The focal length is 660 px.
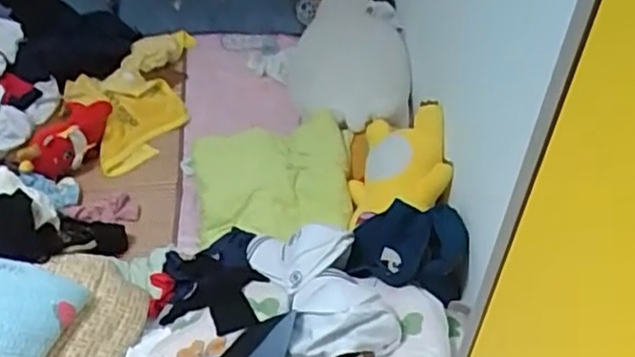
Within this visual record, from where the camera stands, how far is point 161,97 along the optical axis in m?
1.88

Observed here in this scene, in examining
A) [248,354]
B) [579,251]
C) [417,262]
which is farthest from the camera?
[417,262]

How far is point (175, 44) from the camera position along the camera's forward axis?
6.758 ft

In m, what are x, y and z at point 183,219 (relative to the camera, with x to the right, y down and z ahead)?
(-0.333, 0.101, 1.636)

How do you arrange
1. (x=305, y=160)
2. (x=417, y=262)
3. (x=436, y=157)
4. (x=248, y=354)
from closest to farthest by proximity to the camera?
(x=248, y=354), (x=417, y=262), (x=436, y=157), (x=305, y=160)

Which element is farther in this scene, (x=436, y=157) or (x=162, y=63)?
(x=162, y=63)

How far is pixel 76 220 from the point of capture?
1.58 metres

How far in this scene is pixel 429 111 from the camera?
155.1cm

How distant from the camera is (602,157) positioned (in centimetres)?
43.5

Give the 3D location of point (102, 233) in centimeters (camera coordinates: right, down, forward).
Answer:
(-50.8, 13.0, 156.1)

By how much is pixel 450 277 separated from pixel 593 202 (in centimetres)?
89.2

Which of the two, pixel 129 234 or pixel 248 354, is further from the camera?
pixel 129 234

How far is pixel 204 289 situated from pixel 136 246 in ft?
0.99

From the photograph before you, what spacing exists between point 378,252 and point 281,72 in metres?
0.81

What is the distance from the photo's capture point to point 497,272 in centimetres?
45.1

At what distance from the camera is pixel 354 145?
1.72 meters

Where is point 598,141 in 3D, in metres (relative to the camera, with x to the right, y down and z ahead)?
(0.180, -0.024, 0.423)

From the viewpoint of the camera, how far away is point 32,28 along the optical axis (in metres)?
2.19

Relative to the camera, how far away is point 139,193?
1718 millimetres

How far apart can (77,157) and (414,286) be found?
3.091ft

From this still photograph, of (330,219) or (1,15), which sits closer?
(330,219)

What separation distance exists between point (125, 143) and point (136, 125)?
6.1 centimetres

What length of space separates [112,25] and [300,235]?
1.06 metres
